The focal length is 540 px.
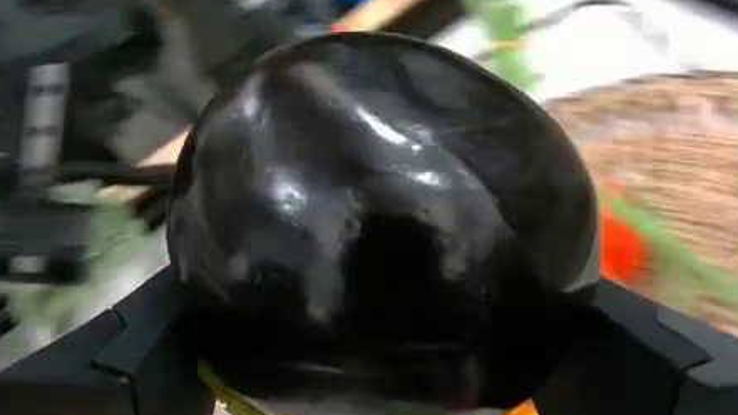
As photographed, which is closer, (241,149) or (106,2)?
(241,149)

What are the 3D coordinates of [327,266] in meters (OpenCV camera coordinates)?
(-0.005, 0.007, 0.066)

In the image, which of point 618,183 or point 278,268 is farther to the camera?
point 618,183

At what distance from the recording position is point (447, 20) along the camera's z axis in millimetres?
614

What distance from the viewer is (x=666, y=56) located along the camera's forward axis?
437 millimetres

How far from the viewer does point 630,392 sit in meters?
0.072

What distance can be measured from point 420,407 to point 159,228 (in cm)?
63.5

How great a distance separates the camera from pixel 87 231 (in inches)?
9.86

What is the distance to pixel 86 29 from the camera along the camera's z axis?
201mm

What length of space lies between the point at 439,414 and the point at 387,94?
41 mm

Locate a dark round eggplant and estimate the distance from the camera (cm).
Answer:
[382, 220], 6.5 cm

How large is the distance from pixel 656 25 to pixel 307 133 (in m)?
0.487

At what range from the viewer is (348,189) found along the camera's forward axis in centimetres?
6.5

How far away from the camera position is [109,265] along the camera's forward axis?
52.3 centimetres

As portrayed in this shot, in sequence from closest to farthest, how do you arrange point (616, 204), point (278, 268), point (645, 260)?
point (278, 268), point (645, 260), point (616, 204)

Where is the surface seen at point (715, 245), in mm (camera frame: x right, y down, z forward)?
(199, 21, 332)

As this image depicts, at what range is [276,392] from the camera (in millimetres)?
73
